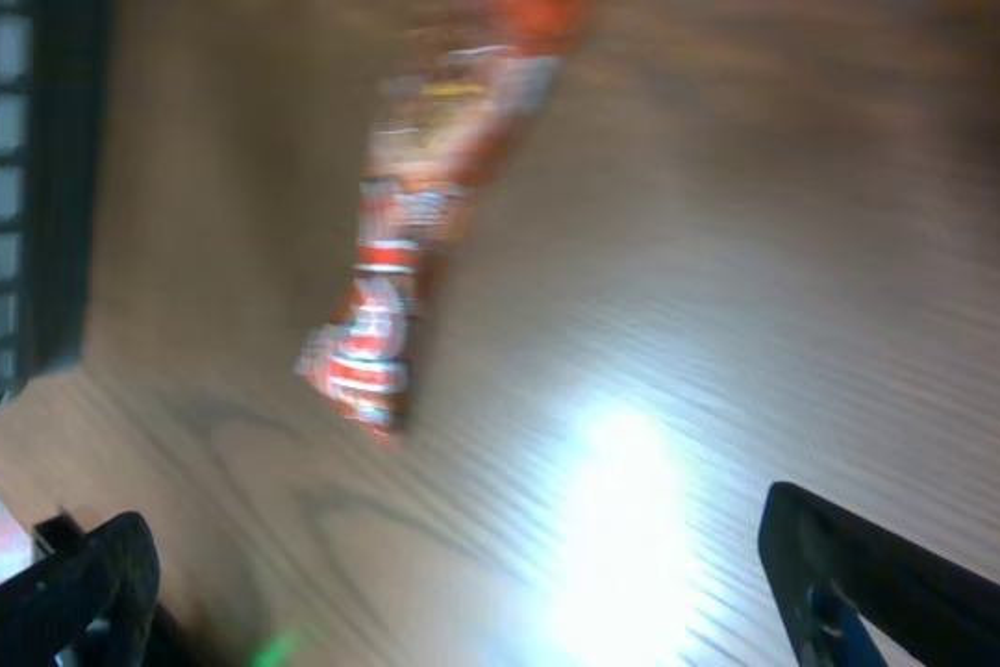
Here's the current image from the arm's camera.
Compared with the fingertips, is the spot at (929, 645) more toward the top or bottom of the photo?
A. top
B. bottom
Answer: B
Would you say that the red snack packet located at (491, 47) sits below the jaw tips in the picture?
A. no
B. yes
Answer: A
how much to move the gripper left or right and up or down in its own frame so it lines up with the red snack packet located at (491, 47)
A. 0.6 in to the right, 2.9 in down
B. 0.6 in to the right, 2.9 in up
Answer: B
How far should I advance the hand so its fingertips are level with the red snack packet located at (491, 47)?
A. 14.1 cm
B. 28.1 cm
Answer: A
